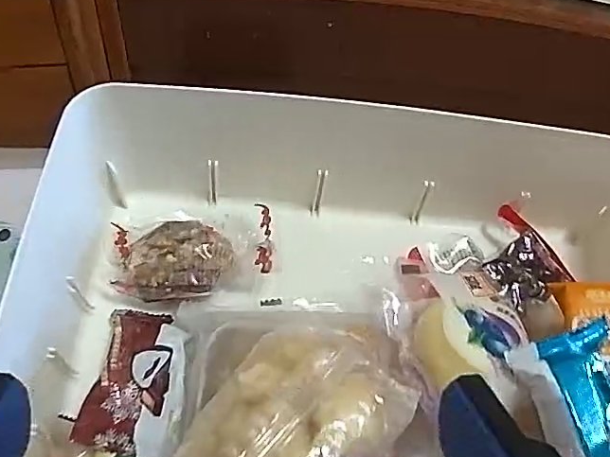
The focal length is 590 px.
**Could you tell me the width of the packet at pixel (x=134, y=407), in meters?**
Maybe 0.040m.

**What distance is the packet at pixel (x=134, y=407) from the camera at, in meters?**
It's roughly 0.256m from the lens.

